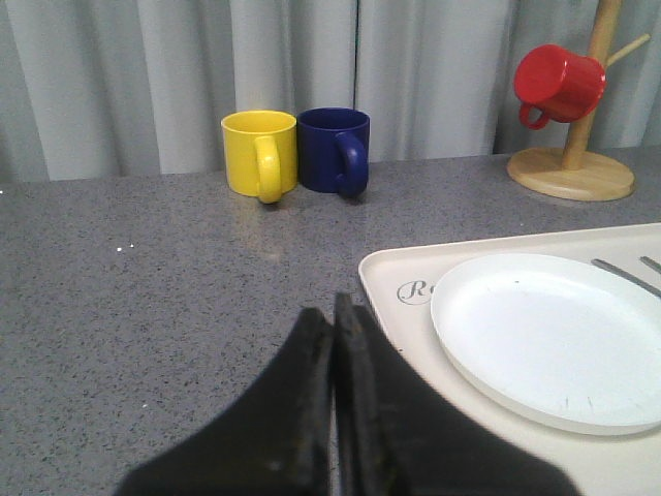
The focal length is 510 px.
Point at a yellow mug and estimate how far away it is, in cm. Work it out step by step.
Position in the image: (258, 136)
Opposite edges: (225, 157), (296, 155)
Span in the image = √((296 − 225)² + (157 − 155)²) = 71 px
Physical span ≈ 8.4 cm
Depth = focal length × physical span ÷ span in the image = 510 × 8.4 ÷ 71 = 60.3 cm
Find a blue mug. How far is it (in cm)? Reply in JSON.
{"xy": [334, 134], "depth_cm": 57.1}
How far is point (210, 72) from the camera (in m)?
0.635
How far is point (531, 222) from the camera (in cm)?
54.7
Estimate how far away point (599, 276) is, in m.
0.425
